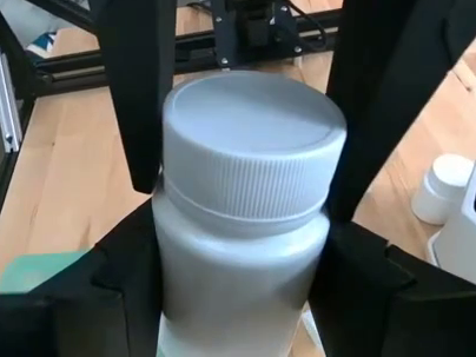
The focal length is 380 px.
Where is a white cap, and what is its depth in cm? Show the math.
Position in the image: (255, 126)
Edges: (164, 138), (339, 154)
Apparent size = √((339 - 164)² + (154 - 138)²) = 176 px
Actual size ≈ 3.2 cm
Depth = focal length · actual size / apparent size = 380 · 3.2 / 176 = 6.9 cm
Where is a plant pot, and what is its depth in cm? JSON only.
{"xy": [471, 251], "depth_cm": 26.3}
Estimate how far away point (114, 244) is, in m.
0.074
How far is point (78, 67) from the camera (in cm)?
62.8
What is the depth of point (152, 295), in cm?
7.7
